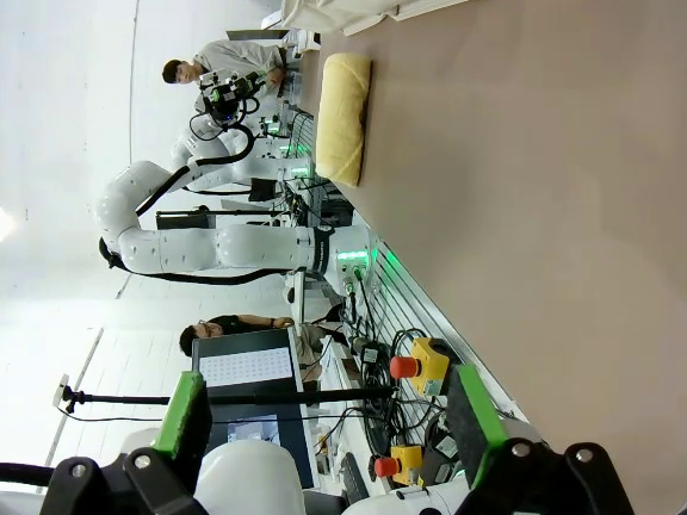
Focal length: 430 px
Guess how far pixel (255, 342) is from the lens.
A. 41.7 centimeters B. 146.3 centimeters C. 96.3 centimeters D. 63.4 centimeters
B
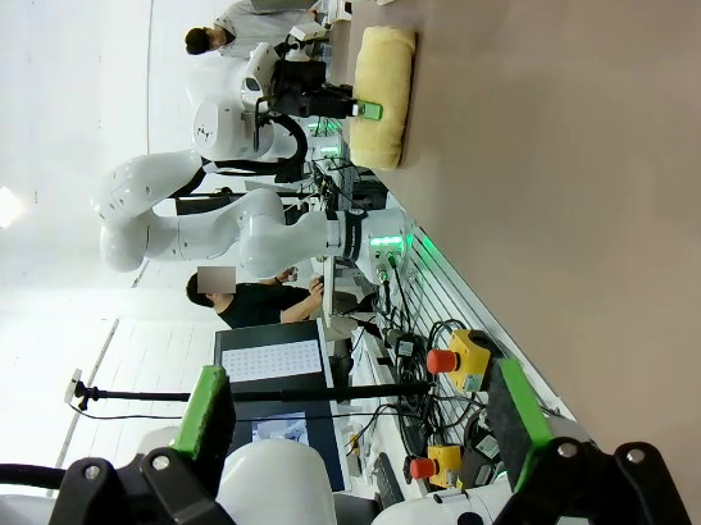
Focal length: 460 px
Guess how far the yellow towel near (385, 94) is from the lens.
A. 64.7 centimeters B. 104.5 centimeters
A
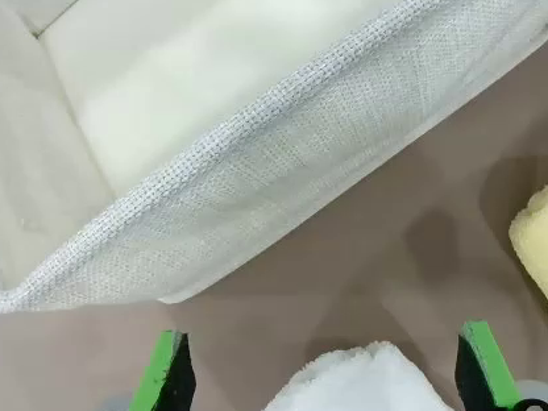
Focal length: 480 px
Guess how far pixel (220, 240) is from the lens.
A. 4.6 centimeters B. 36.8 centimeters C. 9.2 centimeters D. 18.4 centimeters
D
